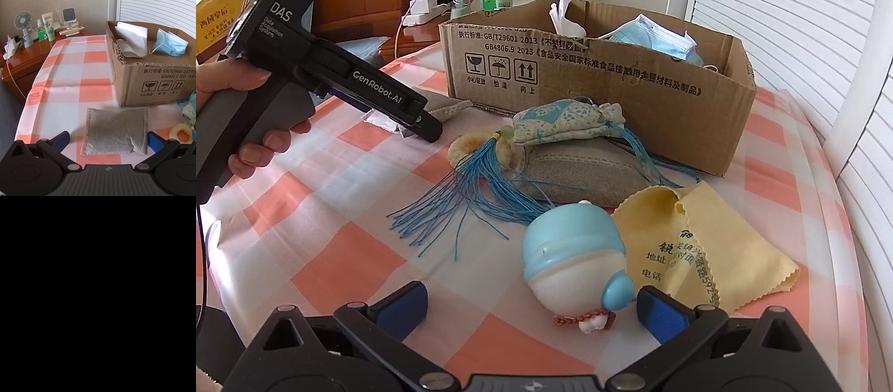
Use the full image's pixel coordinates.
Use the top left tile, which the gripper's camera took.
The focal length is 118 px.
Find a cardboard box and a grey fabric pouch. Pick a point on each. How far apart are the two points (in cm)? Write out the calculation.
Cardboard box: pixel (170, 86), depth ≈ 15.1 cm
Grey fabric pouch: pixel (115, 131), depth ≈ 13.6 cm
Gap across the image ≈ 9.8 cm
Depth gap = 15.1 - 13.6 = 1.5 cm
Straight-line distance = √(gap across the image² + depth gap²) = √(9.8² + 1.5²) = 9.9 cm
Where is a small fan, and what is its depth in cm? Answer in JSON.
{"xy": [23, 21], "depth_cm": 37.7}
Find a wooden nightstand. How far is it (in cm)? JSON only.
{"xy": [26, 61], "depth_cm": 38.4}
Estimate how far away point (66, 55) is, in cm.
27.7
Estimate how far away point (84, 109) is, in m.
0.179
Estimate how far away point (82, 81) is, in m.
0.216
